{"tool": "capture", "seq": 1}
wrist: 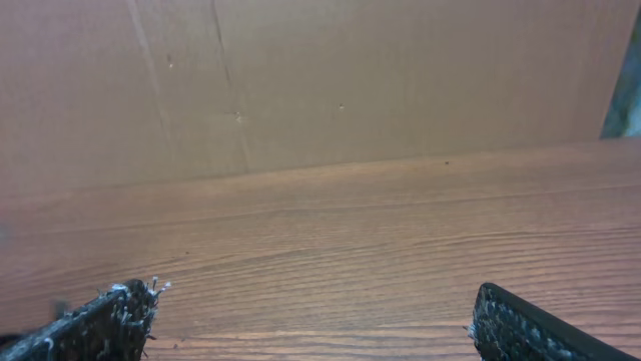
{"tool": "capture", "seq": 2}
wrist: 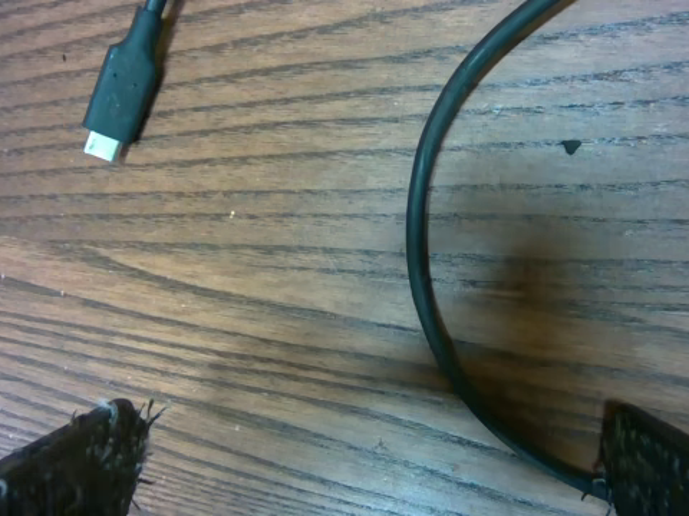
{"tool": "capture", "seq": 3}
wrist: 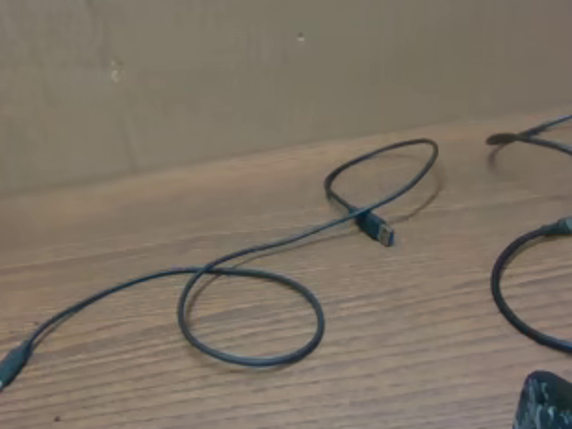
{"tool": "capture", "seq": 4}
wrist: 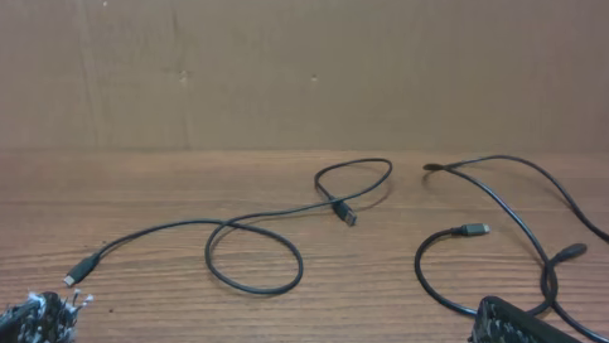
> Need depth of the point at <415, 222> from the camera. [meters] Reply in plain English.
Measured from the camera, the point at <415, 222> is 0.461 m away.
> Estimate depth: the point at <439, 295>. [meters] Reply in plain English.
The distance between the lens and the point at <439, 295> is 0.355 m.
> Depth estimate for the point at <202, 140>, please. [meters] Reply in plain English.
The range from the camera to the point at <202, 140> is 0.633 m.
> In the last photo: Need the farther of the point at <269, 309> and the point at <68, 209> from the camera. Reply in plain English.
Looking at the point at <269, 309> and the point at <68, 209>, the one further back is the point at <68, 209>.
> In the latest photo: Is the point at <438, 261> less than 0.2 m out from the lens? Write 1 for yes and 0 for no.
0
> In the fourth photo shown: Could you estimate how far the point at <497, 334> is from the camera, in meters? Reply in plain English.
From the lens, the point at <497, 334> is about 0.089 m away.
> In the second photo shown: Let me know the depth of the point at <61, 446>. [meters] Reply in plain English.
The estimated depth of the point at <61, 446> from the camera is 0.074 m.
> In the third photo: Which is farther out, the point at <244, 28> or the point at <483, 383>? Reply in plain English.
Of the point at <244, 28> and the point at <483, 383>, the one with the larger depth is the point at <244, 28>.
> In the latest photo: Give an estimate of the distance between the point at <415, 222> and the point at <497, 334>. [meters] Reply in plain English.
distance from the point at <415, 222> to the point at <497, 334> is roughly 0.382 m
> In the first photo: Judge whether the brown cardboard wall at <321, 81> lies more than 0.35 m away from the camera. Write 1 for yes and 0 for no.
1
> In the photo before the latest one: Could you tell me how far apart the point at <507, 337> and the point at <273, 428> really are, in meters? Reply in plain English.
Taking depth into account, the point at <507, 337> and the point at <273, 428> are 0.142 m apart.
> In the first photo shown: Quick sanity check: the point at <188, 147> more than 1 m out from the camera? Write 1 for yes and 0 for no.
0
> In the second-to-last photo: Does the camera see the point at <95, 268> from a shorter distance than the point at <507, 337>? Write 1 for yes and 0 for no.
0
